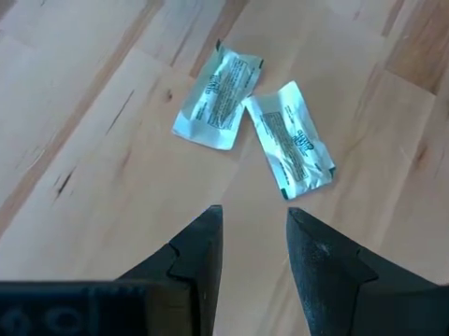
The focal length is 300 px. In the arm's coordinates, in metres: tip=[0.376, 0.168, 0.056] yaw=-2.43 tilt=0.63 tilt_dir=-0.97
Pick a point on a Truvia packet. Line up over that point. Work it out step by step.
Truvia packet: at (209, 117)
Going straight down, the gripper lands at: (242, 234)
Gap right in the image ~ -0.020 m
Gap up in the image ~ 0.064 m
Image right, in the arm's axes = (cos(yaw), sin(yaw)) = (cos(-2.43), sin(-2.43)) = (-0.757, -0.653)
Image up, in the arm's axes = (-sin(yaw), cos(yaw)) = (0.653, -0.757)
Move = gap right * image right + gap up * image up = -0.020 * (-0.757, -0.653) + 0.064 * (0.653, -0.757) = (0.057, -0.035) m
New position = tip + move = (0.376, 0.168) + (0.057, -0.035) = (0.433, 0.133) m
Distance to move = sqrt(0.057**2 + (-0.035)**2) = 0.067 m
Lined up to begin with (within 0.02 m)? 0.067 >= 0.02, so no
